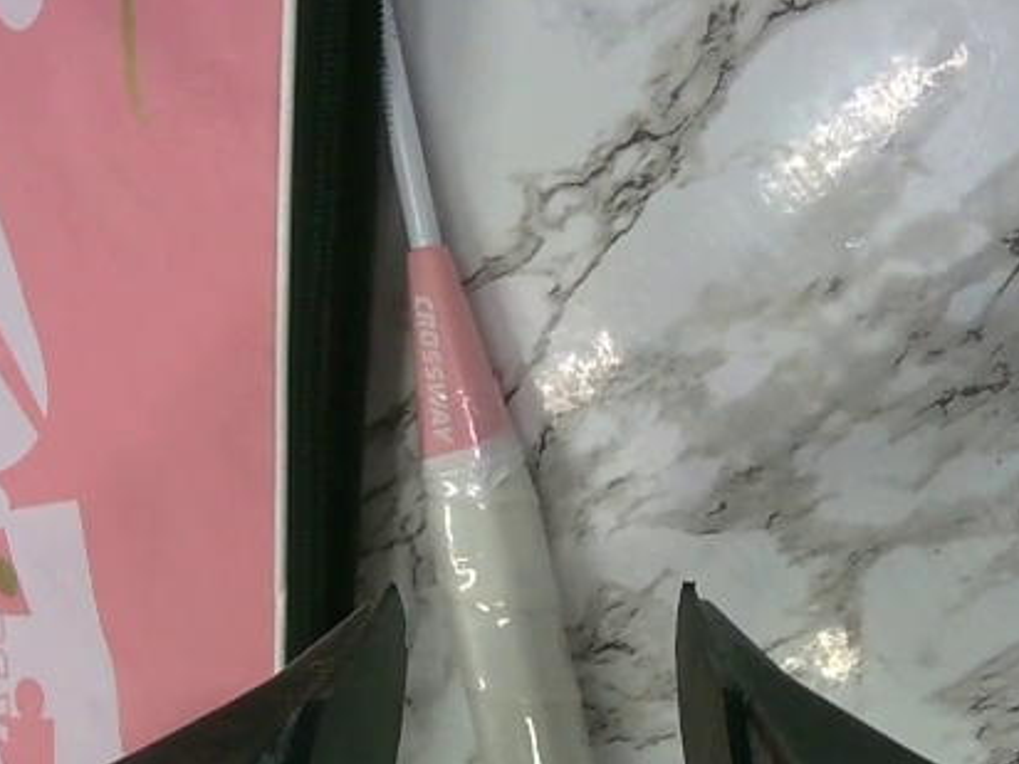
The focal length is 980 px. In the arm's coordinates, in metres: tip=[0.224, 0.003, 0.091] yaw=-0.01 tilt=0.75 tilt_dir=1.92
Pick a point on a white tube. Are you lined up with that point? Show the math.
White tube: pixel (486, 525)
Where the gripper would land if it went straight down: (659, 518)
Gap right in the image ≈ -0.033 m
Gap up in the image ≈ 0.002 m
Image right, in the arm's axes = (cos(yaw), sin(yaw)) = (cos(-0.01), sin(-0.01)) = (1.000, -0.010)
Image up, in the arm's axes = (-sin(yaw), cos(yaw)) = (0.010, 1.000)
Move = gap right · image right + gap up · image up = -0.033 · (1.000, -0.010) + 0.002 · (0.010, 1.000) = (-0.033, 0.002) m
Target = tip + move = (0.224, 0.003) + (-0.033, 0.002) = (0.191, 0.005) m
Length of the move = √((-0.033)² + 0.002²) = 0.033 m
Lined up (within 0.02 m)? 0.033 ≥ 0.02, so no
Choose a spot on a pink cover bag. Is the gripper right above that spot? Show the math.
Pink cover bag: pixel (35, 142)
Where the gripper would land if it went straight down: (659, 518)
Gap right in the image ≈ -0.129 m
Gap up in the image ≈ 0.086 m
Image right, in the arm's axes = (cos(yaw), sin(yaw)) = (cos(-0.01), sin(-0.01)) = (1.000, -0.010)
Image up, in the arm's axes = (-sin(yaw), cos(yaw)) = (0.010, 1.000)
Move = gap right · image right + gap up · image up = -0.129 · (1.000, -0.010) + 0.086 · (0.010, 1.000) = (-0.128, 0.087) m
Target = tip + move = (0.224, 0.003) + (-0.128, 0.087) = (0.096, 0.090) m
Length of the move = √((-0.128)² + 0.087²) = 0.155 m
Lined up (within 0.02 m)? 0.155 ≥ 0.02, so no
